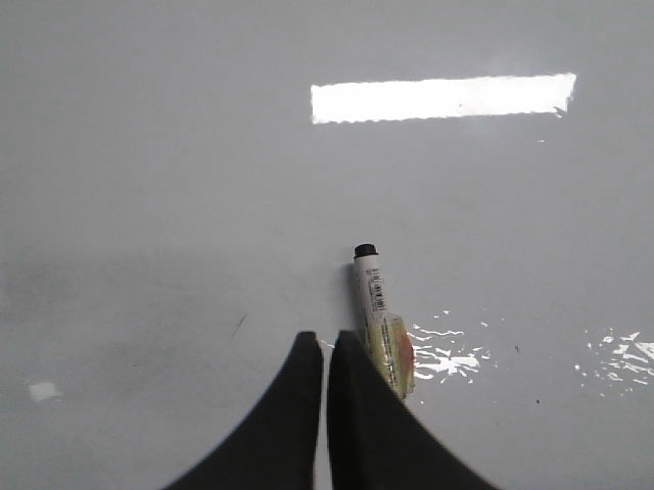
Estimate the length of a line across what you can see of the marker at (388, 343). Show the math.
True span: about 9.3 cm
Edge pixels: (356, 247), (406, 395)
Span in pixels = sqrt((406 - 356)^2 + (395 - 247)^2) = 156 px
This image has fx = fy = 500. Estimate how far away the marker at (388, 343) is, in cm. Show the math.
Depth = focal length * true span / span in pixels = 500 * 9.3 / 156 = 29.8 cm
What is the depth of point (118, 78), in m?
0.343
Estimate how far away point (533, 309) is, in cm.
33.8
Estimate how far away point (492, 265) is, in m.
0.341
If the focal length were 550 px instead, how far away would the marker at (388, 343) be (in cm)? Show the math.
Depth = focal length * true span / span in pixels = 550 * 9.3 / 156 = 32.8 cm
